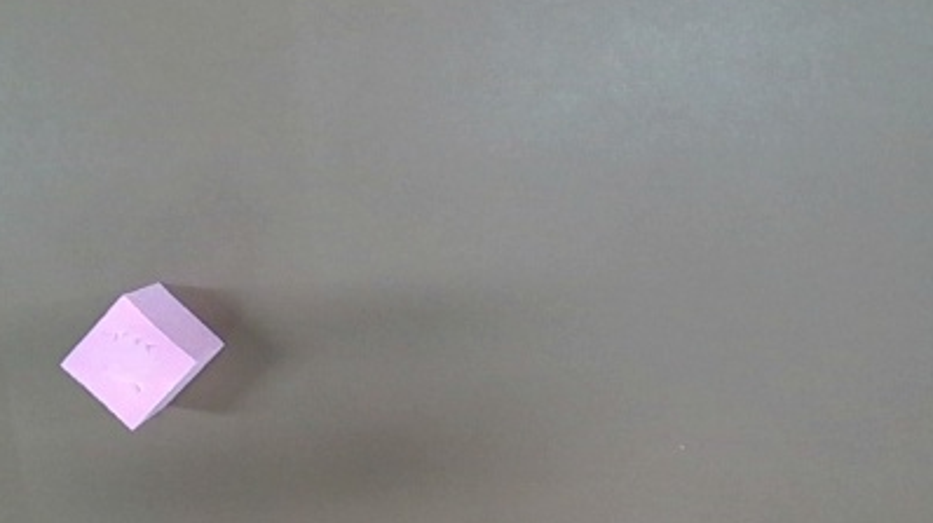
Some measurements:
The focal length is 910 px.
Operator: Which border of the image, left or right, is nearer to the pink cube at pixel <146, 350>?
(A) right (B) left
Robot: (B)
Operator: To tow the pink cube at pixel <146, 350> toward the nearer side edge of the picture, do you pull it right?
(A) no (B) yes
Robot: (A)
